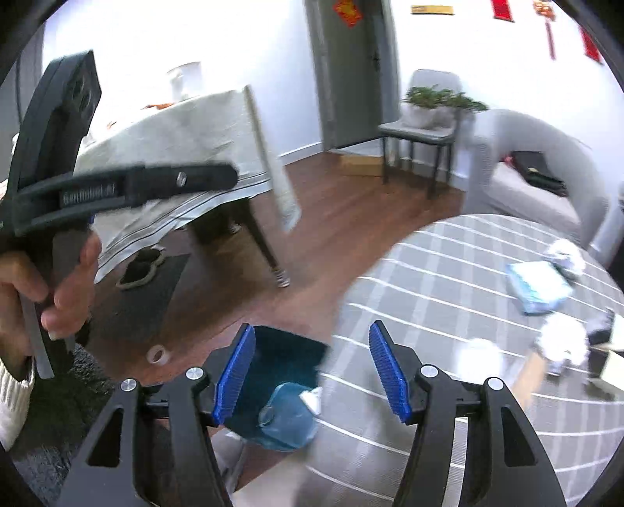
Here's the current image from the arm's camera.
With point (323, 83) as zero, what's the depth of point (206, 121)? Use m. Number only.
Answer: -1.380
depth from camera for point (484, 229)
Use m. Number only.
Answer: 0.252
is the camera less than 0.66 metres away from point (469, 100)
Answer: nope
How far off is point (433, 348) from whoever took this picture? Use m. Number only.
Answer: 0.157
